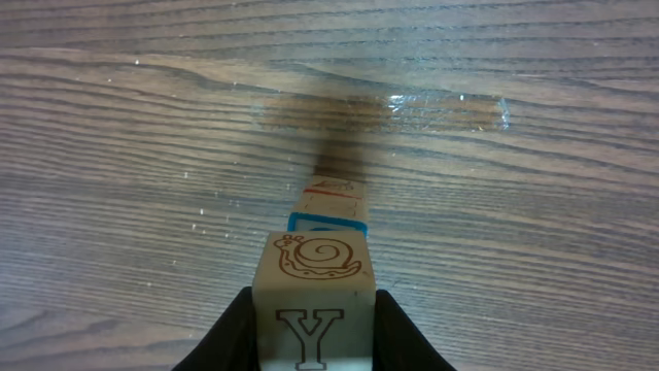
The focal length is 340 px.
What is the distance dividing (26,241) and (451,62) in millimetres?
274

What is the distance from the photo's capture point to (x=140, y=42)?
0.580ft

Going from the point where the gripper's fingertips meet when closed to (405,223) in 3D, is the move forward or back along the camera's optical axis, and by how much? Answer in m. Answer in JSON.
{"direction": "forward", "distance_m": 0.088}

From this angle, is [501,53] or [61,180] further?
[61,180]

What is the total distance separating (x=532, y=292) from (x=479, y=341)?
0.137 ft

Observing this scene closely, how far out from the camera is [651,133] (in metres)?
0.161

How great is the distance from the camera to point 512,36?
0.158 meters

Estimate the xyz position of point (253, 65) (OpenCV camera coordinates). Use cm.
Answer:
(-3.8, -6.2, 17.3)

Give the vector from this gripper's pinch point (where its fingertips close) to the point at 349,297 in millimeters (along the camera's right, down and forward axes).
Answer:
(6, -8, -15)

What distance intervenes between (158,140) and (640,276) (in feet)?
0.894

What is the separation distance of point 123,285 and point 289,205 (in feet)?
0.403

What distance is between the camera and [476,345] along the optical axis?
19.4 cm

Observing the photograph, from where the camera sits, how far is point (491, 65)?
162mm

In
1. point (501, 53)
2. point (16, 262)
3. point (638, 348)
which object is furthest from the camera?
point (16, 262)

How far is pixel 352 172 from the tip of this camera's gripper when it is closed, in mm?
96

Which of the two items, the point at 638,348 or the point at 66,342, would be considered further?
the point at 66,342

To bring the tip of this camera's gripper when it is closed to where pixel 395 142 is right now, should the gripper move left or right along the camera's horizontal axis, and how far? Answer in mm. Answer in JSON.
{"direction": "right", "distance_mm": 36}

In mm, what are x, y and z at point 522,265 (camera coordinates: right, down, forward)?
(107, 44, 181)

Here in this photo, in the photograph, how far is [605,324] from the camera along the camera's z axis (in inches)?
7.23

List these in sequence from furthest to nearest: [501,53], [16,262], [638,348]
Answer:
[16,262]
[638,348]
[501,53]

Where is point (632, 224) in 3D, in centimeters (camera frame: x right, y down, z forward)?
(15.8, 2.1, 17.1)

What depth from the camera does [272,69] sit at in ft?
0.568

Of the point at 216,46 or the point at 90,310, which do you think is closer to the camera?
the point at 216,46

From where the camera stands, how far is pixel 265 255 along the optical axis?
91mm

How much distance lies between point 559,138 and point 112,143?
0.789ft

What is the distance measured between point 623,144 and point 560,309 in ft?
0.306

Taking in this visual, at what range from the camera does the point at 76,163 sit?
19.5 centimetres
